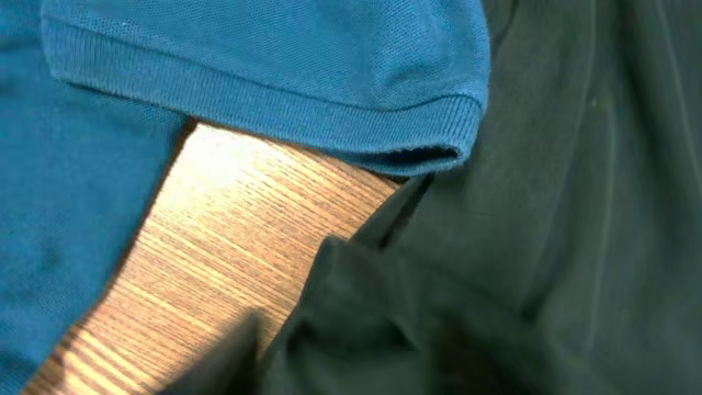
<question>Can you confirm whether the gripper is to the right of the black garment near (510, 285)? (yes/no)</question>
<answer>No.</answer>
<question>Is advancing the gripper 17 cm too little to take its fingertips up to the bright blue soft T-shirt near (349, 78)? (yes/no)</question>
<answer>No.</answer>
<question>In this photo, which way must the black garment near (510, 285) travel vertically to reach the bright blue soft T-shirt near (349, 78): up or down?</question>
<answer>Up.</answer>
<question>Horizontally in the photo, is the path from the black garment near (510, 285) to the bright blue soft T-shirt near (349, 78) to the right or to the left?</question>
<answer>Left.</answer>
